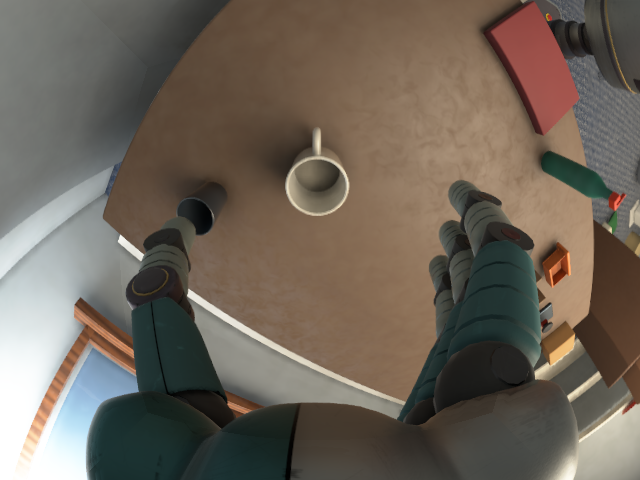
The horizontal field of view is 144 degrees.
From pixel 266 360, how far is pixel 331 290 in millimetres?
1258

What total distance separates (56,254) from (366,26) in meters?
1.58

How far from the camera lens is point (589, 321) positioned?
0.97 m

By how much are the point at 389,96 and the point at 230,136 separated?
277 millimetres

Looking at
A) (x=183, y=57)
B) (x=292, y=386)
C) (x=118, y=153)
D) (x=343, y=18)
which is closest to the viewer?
(x=343, y=18)

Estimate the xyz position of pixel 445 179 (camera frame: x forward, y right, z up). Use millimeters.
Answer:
(438, 240, 116)

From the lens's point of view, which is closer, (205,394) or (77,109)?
(205,394)

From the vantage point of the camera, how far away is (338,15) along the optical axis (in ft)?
0.95

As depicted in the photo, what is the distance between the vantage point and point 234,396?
1044 mm

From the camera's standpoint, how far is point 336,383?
1.89 meters

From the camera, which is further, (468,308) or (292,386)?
(292,386)

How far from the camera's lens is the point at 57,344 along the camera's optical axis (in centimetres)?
61.4

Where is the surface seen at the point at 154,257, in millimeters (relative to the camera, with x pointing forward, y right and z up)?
(140, -106, -11)

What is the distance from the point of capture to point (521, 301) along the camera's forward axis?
62 mm

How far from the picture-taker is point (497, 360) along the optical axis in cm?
4.7

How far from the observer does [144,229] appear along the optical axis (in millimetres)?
490

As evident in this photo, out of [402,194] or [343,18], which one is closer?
[343,18]

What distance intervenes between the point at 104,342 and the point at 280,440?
1.28 metres

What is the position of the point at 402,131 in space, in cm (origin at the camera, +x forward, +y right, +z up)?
(39.4, 14.1, 18.6)

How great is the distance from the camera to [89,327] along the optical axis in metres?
0.76

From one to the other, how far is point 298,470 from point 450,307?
169 millimetres

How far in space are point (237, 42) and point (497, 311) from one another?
462mm

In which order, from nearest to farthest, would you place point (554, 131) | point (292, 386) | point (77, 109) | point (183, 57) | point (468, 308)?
1. point (468, 308)
2. point (183, 57)
3. point (554, 131)
4. point (77, 109)
5. point (292, 386)
